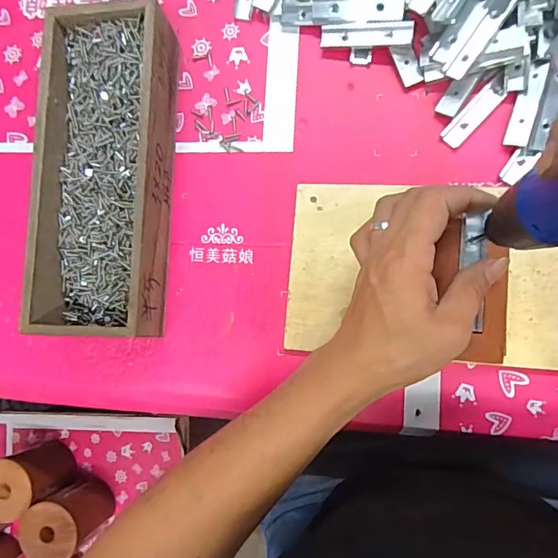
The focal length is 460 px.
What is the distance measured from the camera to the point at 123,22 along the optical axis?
403 millimetres

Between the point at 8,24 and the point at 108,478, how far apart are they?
1.935 feet

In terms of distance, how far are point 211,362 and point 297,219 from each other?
14.7cm

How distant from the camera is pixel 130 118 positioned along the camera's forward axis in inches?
16.04

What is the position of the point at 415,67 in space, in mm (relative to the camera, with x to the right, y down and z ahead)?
(119, -181, 410)

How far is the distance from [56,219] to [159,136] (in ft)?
0.380

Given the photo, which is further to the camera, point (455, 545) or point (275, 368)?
point (275, 368)

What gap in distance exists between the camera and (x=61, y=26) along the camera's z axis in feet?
1.351

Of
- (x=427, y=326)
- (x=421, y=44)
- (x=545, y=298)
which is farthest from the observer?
(x=421, y=44)

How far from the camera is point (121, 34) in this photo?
1.325ft

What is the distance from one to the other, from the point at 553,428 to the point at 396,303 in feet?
0.667

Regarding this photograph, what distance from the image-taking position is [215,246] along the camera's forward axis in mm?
421

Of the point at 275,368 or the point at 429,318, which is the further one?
the point at 275,368

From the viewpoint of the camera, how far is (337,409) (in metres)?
0.274

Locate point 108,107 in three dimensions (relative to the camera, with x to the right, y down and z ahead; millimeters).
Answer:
(-150, -149, 412)

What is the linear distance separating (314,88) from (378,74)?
5.7cm

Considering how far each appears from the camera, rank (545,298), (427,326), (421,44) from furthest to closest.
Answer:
(421,44)
(545,298)
(427,326)

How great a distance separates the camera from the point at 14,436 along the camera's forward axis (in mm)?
701

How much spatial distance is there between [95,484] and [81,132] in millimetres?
515

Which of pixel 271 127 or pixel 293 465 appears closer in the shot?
pixel 293 465

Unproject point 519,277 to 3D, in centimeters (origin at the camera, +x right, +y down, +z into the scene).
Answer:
(19.4, 0.0, 37.3)

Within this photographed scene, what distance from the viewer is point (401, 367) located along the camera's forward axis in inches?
10.50

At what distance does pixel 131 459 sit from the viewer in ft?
2.186
